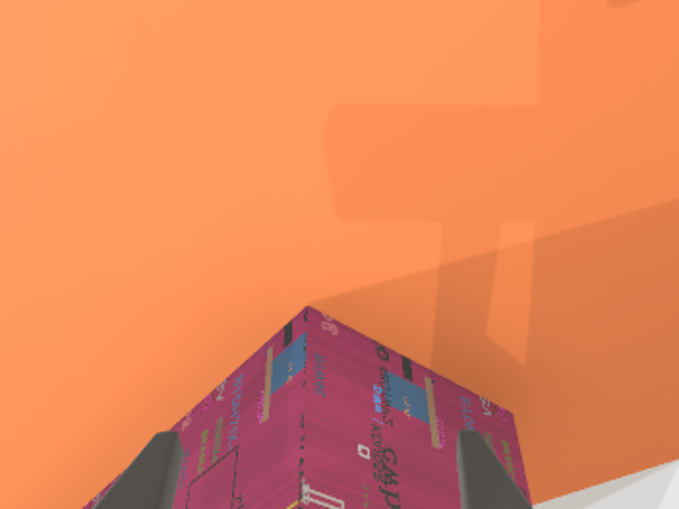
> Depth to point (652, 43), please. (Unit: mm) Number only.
159
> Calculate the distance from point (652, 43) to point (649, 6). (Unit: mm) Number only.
9
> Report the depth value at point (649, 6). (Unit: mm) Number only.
153
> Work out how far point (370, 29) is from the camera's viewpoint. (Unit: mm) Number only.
157
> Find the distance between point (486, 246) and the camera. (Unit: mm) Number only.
198
